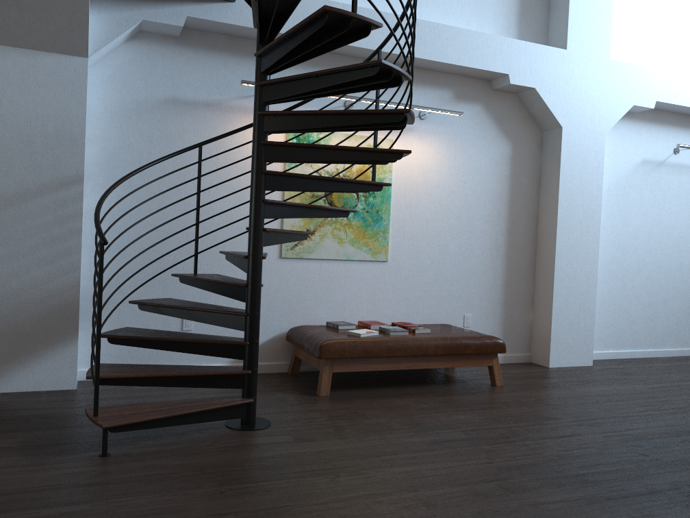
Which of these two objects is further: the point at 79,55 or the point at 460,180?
the point at 460,180

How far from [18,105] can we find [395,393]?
364 cm

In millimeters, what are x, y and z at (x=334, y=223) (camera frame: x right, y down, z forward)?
(-101, -335, 5759)

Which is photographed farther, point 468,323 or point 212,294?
point 468,323

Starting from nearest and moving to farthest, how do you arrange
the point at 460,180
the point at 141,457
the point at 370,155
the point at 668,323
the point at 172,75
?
the point at 141,457
the point at 370,155
the point at 172,75
the point at 460,180
the point at 668,323

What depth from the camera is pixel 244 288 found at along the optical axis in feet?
13.2

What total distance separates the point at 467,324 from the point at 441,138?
1947 millimetres

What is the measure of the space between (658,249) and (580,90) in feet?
7.65

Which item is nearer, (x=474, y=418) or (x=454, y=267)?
(x=474, y=418)

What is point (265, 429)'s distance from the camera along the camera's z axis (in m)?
3.91

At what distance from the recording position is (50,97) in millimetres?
4537

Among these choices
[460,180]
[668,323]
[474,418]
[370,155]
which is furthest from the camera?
[668,323]

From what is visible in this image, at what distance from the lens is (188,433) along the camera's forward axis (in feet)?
12.4

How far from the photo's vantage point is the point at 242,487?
2996mm

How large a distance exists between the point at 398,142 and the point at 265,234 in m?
2.41

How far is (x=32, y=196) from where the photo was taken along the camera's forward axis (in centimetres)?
452

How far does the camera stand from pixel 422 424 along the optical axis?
4.19 meters

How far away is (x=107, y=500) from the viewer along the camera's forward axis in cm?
278

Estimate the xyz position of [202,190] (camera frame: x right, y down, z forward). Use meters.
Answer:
(-1.12, -0.54, 4.77)

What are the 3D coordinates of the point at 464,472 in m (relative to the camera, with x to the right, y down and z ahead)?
(0.66, 1.17, 3.33)

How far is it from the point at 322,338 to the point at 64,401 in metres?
1.96

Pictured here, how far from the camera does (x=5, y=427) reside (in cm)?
371

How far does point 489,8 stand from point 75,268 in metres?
4.77
